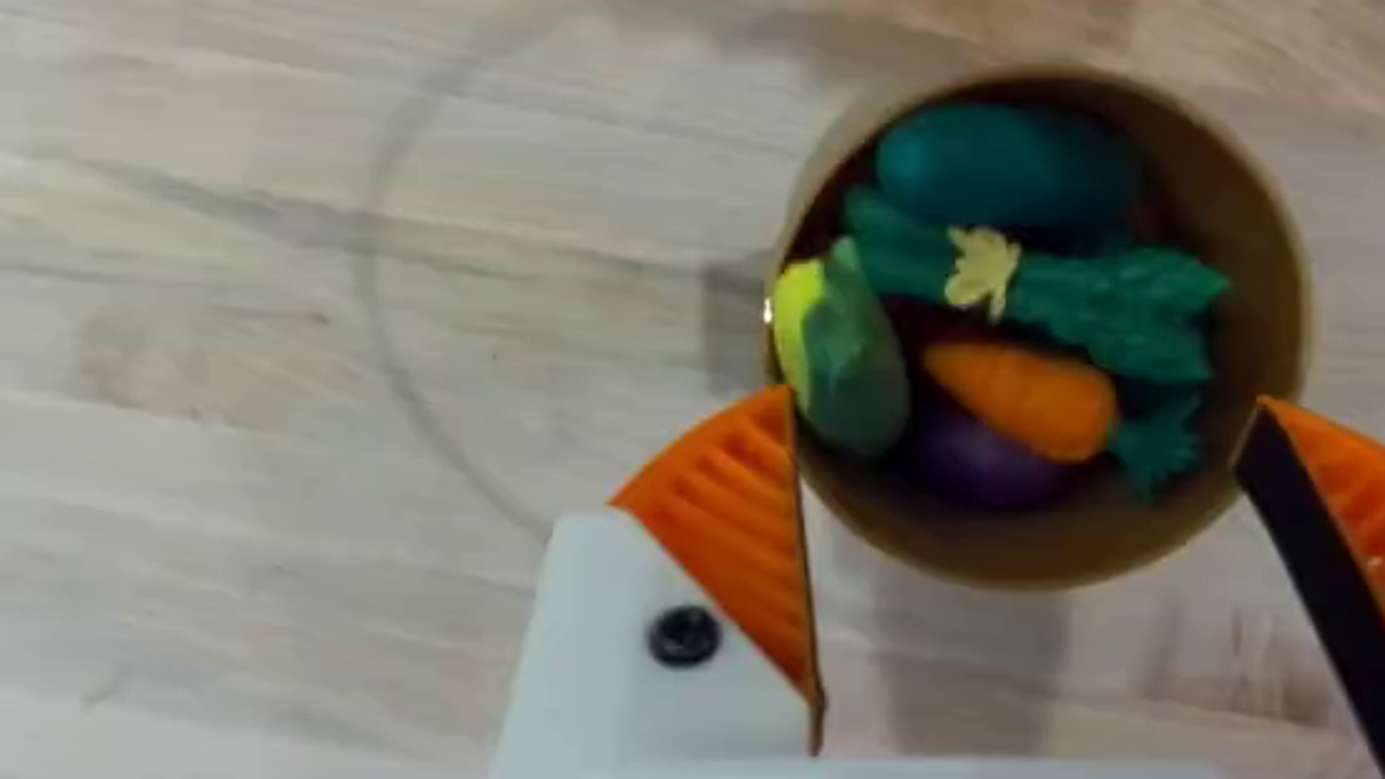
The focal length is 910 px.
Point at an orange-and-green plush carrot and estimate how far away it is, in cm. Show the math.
Pixel: (1019, 390)
Edges: (925, 371), (1194, 453)
Apparent span = √((1194 - 925)² + (453 - 371)²) = 281 px
Physical span ≈ 7.8 cm
Depth = focal length × physical span / apparent span = 910 × 7.8 / 281 = 25.3 cm
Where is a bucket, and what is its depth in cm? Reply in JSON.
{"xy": [1258, 262], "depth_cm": 24.0}
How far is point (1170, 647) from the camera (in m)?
0.353
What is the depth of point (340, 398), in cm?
35.6
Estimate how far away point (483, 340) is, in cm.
34.9
